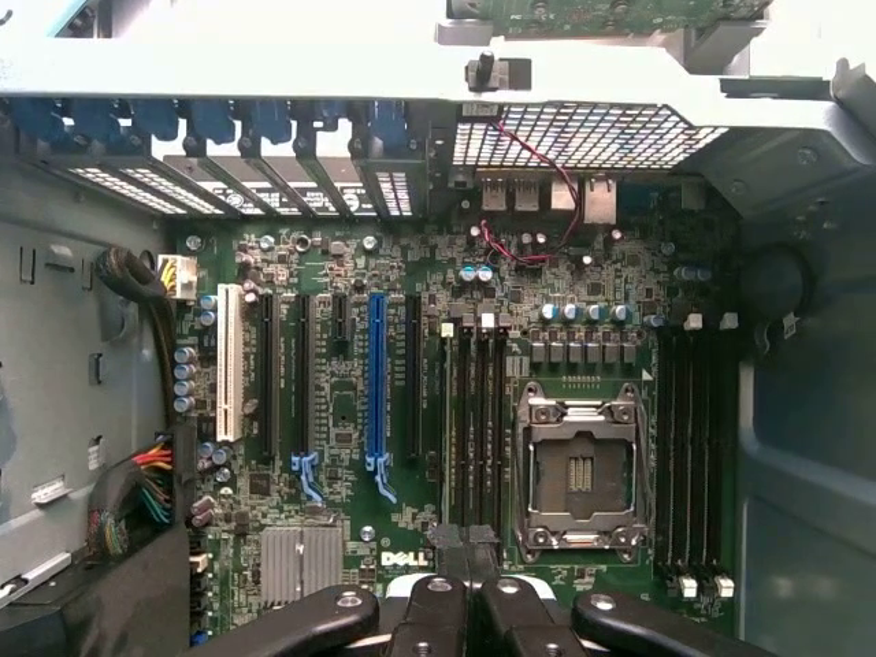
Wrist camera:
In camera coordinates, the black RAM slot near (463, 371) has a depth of 30.8 centimetres.
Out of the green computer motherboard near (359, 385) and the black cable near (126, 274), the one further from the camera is the green computer motherboard.
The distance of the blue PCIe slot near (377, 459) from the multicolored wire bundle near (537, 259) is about 14.2 centimetres.
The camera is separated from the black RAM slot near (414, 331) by 30.1 centimetres.
